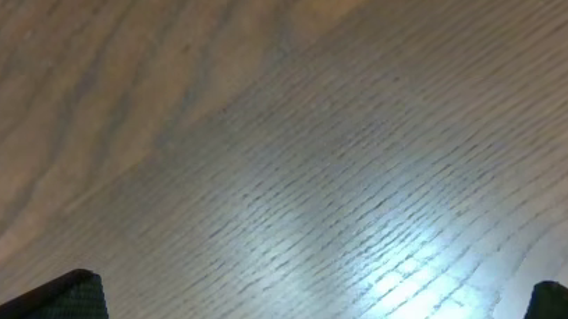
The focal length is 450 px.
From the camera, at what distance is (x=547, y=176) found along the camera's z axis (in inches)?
7.88

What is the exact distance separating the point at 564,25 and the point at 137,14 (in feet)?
0.598

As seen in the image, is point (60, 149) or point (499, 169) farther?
point (60, 149)

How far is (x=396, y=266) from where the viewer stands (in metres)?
0.227

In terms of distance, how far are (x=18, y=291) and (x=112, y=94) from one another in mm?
135

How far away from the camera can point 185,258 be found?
0.241 meters

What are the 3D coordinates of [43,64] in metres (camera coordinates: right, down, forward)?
(-0.111, -0.044, 0.214)

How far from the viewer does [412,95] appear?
0.643 ft

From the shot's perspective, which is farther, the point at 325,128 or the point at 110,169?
the point at 110,169

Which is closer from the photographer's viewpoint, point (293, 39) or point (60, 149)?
point (293, 39)

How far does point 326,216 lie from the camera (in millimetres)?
222

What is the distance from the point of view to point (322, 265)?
0.761ft

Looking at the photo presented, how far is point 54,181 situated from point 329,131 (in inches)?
5.56

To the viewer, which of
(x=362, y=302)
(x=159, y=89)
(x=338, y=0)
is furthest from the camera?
(x=362, y=302)

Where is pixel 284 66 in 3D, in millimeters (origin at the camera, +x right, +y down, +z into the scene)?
(1, -41, 199)

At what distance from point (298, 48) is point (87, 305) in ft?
0.445

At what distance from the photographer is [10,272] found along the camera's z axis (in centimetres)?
25.9

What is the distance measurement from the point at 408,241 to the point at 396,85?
78 millimetres

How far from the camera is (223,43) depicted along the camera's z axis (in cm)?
20.0

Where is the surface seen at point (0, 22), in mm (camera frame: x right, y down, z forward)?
(-128, -62, 210)

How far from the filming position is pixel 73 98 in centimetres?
21.8

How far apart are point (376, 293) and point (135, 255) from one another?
0.420 ft

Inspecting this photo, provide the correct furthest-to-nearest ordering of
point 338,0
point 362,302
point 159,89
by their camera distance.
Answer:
point 362,302
point 159,89
point 338,0
